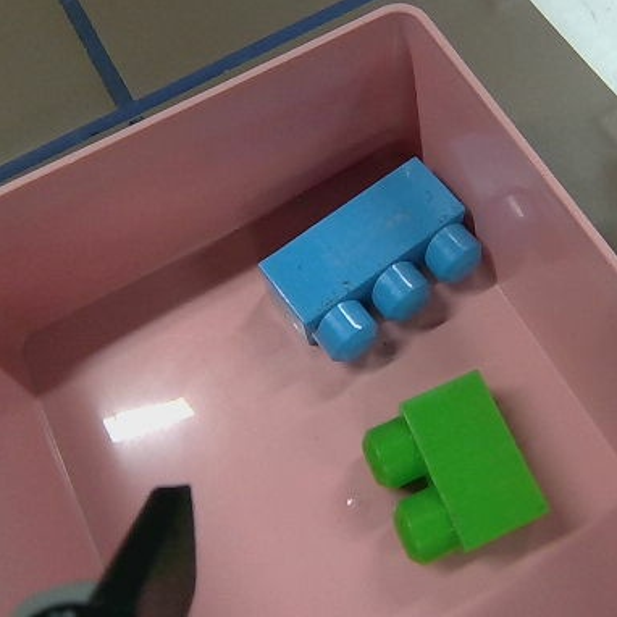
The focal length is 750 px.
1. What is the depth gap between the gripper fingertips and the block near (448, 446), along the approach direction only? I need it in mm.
142
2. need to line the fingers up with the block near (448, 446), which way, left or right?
right
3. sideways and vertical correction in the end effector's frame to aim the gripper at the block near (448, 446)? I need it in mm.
right 22, down 47
